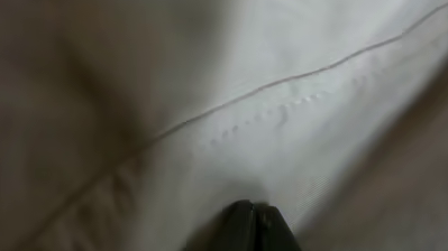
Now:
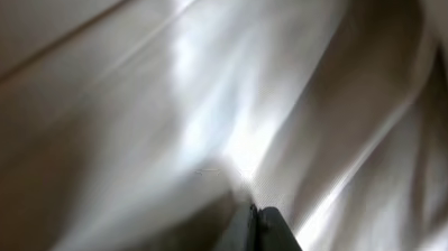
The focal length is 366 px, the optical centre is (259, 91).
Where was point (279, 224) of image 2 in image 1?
on the gripper
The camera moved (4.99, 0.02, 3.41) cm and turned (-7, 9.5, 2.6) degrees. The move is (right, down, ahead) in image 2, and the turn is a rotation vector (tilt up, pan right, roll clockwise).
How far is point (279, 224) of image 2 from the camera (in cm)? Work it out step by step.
Match in image 1: it moves with the camera, so can't triangulate
Depth by eye ≈ 7.9 cm
